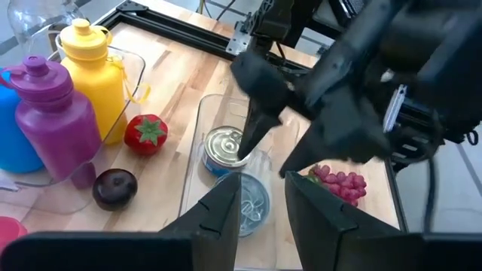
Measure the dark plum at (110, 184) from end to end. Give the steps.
Physical span ≈ 5.4 cm
Edge pixels: (100, 174), (128, 202)
Span in the image = √((128 − 100)² + (202 − 174)²) = 40 px
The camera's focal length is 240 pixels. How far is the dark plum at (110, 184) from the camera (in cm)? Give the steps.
Depth = focal length × physical span ÷ span in the image = 240 × 5.4 ÷ 40 = 32.4 cm
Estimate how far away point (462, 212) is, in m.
1.74
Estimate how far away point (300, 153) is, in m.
0.30
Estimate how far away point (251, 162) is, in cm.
46.9
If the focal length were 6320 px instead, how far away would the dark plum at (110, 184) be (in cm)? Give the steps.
Depth = focal length × physical span ÷ span in the image = 6320 × 5.4 ÷ 40 = 853.2 cm
